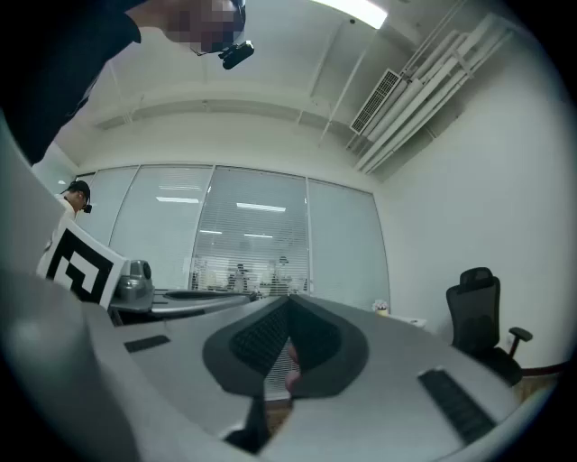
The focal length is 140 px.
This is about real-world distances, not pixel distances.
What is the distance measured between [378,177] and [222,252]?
261.0 centimetres

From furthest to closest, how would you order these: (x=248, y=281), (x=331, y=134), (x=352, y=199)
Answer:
(x=331, y=134) > (x=352, y=199) > (x=248, y=281)

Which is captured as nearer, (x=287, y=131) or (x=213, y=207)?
(x=213, y=207)

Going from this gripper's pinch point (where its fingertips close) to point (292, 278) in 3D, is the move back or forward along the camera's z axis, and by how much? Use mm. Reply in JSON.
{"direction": "forward", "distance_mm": 1086}

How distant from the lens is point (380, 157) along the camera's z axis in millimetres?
1636

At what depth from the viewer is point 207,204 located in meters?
1.185

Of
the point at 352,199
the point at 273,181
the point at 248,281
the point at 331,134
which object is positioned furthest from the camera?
the point at 331,134

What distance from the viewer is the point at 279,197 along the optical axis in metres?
1.412

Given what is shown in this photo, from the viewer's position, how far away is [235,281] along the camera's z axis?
3.481 feet

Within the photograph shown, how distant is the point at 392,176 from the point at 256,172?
2045 millimetres

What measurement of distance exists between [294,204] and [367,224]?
101.9cm

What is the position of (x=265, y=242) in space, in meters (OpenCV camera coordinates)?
(-0.207, 0.124, 1.230)

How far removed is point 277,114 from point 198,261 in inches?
90.75

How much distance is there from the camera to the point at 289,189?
148.3 cm

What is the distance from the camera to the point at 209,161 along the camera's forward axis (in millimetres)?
1297

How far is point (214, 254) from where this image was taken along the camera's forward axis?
1.075m

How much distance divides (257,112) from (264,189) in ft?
4.829

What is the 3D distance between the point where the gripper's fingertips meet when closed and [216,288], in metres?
1.153

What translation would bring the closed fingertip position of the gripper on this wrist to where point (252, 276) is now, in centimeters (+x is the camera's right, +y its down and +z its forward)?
(-29.5, 35.8, 100.4)

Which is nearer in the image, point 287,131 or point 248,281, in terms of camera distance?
point 248,281

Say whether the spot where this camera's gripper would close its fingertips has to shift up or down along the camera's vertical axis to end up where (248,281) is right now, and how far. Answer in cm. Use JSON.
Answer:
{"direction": "down", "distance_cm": 39.9}

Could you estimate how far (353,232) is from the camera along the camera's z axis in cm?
153.7

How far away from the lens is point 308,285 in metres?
1.197

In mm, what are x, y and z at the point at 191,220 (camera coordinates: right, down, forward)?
(-887, -75, 1096)

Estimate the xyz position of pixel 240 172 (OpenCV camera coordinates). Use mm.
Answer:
(-524, -614, 1383)

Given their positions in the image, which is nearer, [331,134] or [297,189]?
[297,189]

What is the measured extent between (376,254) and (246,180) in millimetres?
1780
